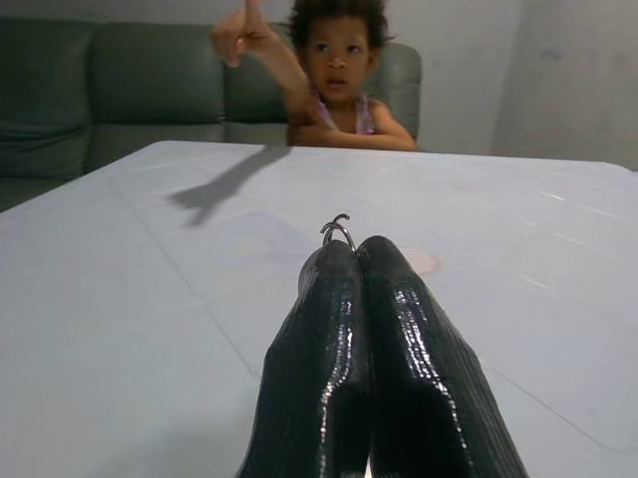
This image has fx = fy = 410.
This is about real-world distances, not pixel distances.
Distance (the spot at (37,411), the spot at (321,84)) ... 78 cm.
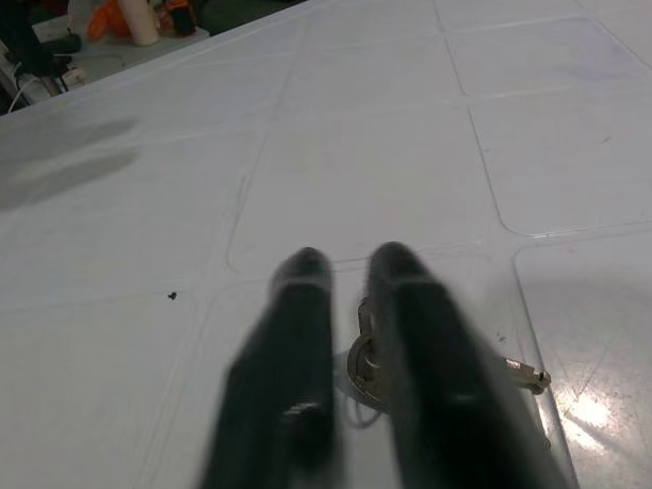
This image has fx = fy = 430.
Distance (the counter near (354,166), the keys near (369,371)) ... 11 cm.
